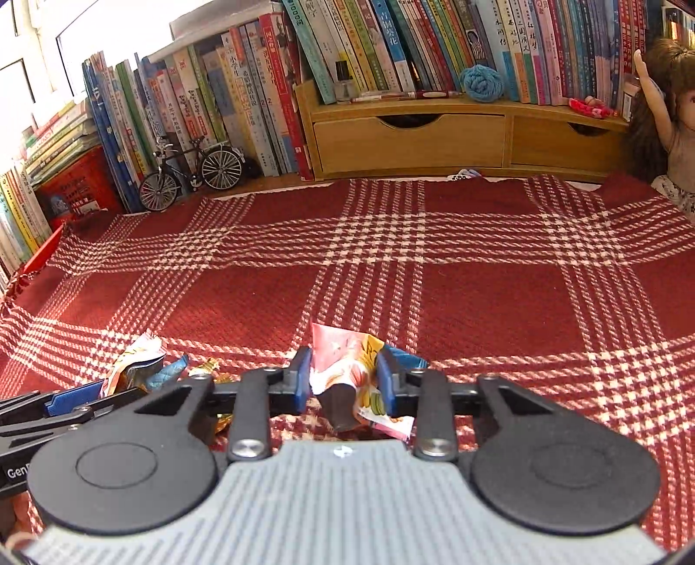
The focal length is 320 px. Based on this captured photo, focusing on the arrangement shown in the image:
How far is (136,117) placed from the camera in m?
0.378

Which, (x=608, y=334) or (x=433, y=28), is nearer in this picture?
(x=608, y=334)

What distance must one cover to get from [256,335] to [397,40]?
37.8cm

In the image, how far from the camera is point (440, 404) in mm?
75

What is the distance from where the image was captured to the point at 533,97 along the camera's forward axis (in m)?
0.298

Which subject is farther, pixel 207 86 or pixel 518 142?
pixel 207 86

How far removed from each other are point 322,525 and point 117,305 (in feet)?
1.087

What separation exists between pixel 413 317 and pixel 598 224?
222mm

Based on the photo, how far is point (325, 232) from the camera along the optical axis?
1.004 feet

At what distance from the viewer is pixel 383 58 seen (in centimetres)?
34.4

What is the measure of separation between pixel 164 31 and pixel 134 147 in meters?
0.191

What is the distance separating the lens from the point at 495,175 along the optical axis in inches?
13.44

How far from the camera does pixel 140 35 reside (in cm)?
30.3

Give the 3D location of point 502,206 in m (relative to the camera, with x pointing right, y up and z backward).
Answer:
(0.156, 0.070, -0.288)

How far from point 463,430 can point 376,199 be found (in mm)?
247

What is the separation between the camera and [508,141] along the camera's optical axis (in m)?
0.324

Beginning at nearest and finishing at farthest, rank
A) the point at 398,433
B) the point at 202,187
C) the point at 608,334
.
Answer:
the point at 398,433 → the point at 608,334 → the point at 202,187

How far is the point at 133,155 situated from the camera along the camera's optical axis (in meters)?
0.411

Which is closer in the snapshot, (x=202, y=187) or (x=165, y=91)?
(x=165, y=91)

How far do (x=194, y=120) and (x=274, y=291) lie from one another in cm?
33.0

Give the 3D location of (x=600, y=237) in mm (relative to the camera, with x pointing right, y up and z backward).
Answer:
(241, 38, -233)

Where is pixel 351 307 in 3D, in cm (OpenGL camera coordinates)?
(0.5, -2.1, -22.9)

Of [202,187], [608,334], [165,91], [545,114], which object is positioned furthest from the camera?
[202,187]
